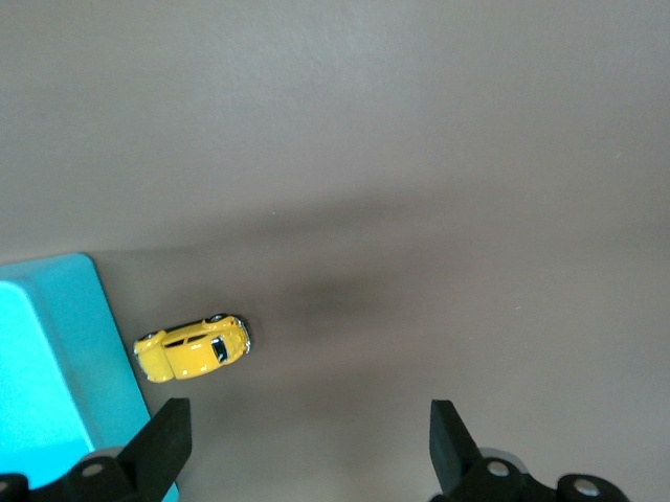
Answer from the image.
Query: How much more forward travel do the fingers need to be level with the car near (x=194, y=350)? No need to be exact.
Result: 21 centimetres or so.
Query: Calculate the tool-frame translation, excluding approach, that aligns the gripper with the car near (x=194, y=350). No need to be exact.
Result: Move 12 centimetres left and 5 centimetres down.
